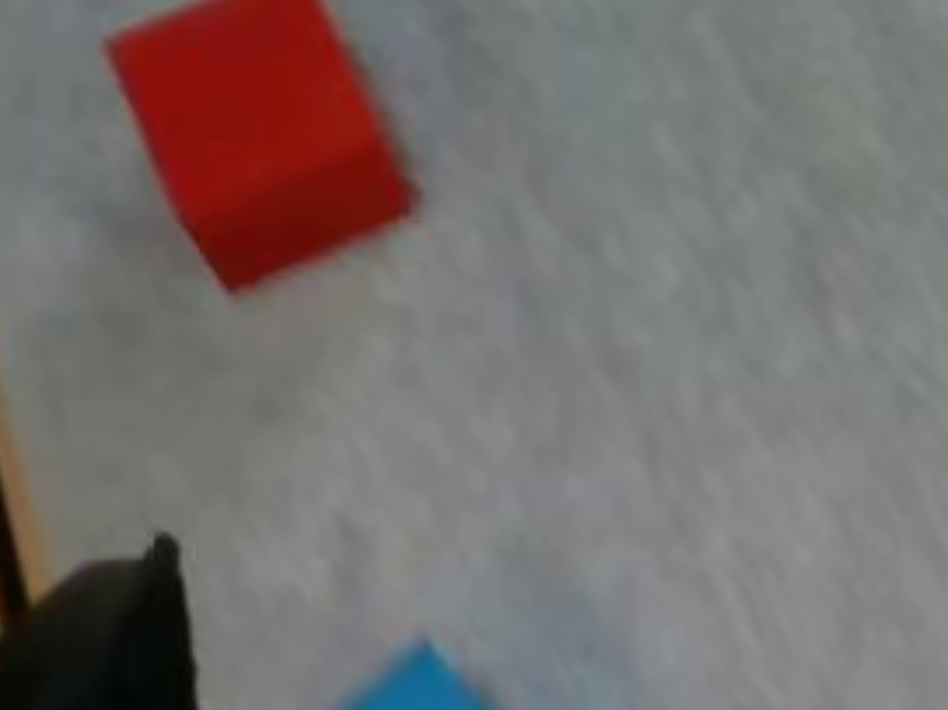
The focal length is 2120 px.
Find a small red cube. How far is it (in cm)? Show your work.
Position in the image: (253, 110)
Edges: (204, 3), (317, 254)
Apparent size = √((317 - 204)² + (254 - 3)²) = 275 px
True size ≈ 5.2 cm
Depth = focal length · true size / apparent size = 2120 · 5.2 / 275 = 40.1 cm
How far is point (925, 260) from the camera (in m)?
0.405
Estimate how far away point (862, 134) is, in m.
0.417
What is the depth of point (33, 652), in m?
0.098
